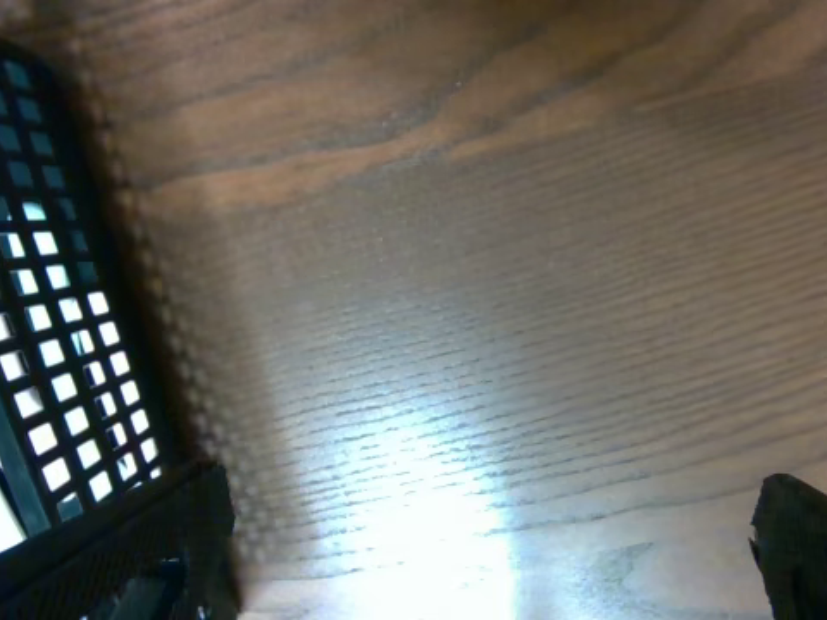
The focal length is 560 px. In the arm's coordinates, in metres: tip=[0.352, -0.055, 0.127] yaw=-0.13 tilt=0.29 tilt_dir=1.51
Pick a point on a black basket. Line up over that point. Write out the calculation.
Black basket: pixel (42, 336)
Where the gripper would land: (496, 343)
Offset right in the image ≈ -0.149 m
Offset up in the image ≈ 0.013 m
Image right, in the arm's axes = (cos(yaw), sin(yaw)) = (cos(-0.13), sin(-0.13)) = (0.992, -0.130)
Image up, in the arm's axes = (-sin(yaw), cos(yaw)) = (0.130, 0.992)
Move = offset right × image right + offset up × image up = -0.149 × (0.992, -0.130) + 0.013 × (0.130, 0.992) = (-0.146, 0.032) m
New position = tip + move = (0.352, -0.055) + (-0.146, 0.032) = (0.206, -0.023) m
Distance to move = √((-0.146)² + 0.032²) = 0.149 m
Lined up to begin with (within 0.02 m)? 0.149 ≥ 0.02, so no
